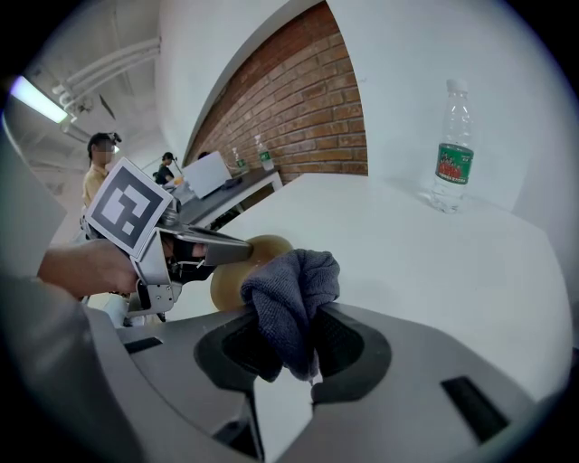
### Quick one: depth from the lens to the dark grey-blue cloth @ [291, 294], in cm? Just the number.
8.7

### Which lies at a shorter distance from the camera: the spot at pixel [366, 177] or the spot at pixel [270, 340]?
spot at pixel [270, 340]

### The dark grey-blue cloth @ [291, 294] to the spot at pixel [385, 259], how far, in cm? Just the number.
14.6

